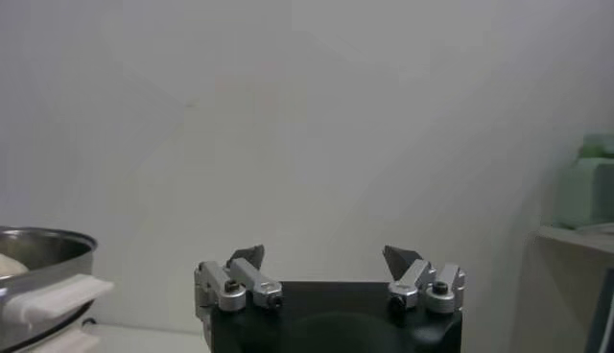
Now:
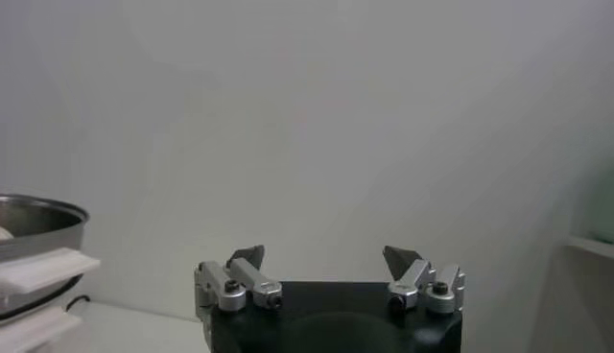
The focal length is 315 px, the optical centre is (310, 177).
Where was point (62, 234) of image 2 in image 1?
[77, 262]
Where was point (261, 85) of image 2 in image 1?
[249, 108]
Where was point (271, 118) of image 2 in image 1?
[260, 138]
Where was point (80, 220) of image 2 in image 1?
[89, 247]
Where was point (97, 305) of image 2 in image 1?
[104, 326]
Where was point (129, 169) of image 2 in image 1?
[128, 194]
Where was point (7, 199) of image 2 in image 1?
[17, 232]
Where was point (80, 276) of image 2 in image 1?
[92, 301]
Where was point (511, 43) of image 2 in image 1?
[475, 56]
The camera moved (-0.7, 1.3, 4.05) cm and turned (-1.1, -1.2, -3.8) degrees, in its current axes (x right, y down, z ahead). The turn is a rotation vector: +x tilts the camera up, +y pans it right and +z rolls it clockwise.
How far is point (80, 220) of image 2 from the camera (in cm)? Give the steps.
Match in image 1: (89, 247)
Lens distortion: small
Without the rotation = (89, 247) rotated by (1.1, 1.2, 3.8) degrees = (96, 225)
Disparity in x = 96 - 80 = 16 px
Pixels from centre = 96 - 310 = -214 px
Depth = (focal length * move right - pixels from centre * move ahead) / disparity = (315 * (-0.7) - (-214) * 4.05) / 16 = (-220.5 - (-866.7)) / 16 = 646.2 / 16 = 40.4 cm
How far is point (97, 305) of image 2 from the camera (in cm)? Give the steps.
Match in image 1: (104, 326)
Lens distortion: small
Without the rotation = (104, 326) rotated by (1.1, 1.2, 3.8) degrees = (106, 303)
Disparity in x = 106 - 97 = 9 px, too small to triangulate
Depth ≈ 60.3 cm
